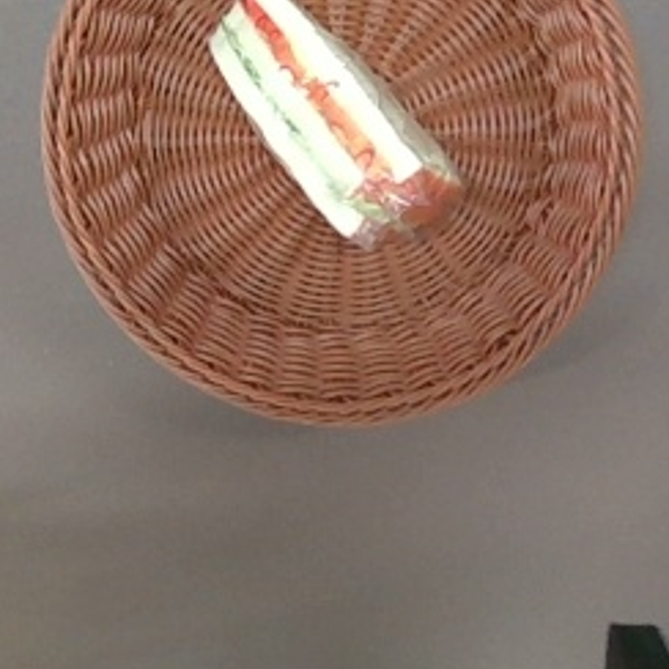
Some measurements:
**Question:** Starting at the middle of the photo, does the path to the round reddish-brown wicker basket near (143, 217) head away from or towards the right border?
**Answer:** away from

**Question:** If a robot planned a grasp for the round reddish-brown wicker basket near (143, 217) assuming it was the size of the sandwich, would it underestimate or overestimate the object's width?
**Answer:** underestimate

**Question:** If one were laid flat on top of the other, which could end up completely hidden from above, the sandwich or the round reddish-brown wicker basket near (143, 217)?
**Answer:** the sandwich

**Question:** Which way should I slide the picture under the crop box to centre the round reddish-brown wicker basket near (143, 217), right or left?
**Answer:** right

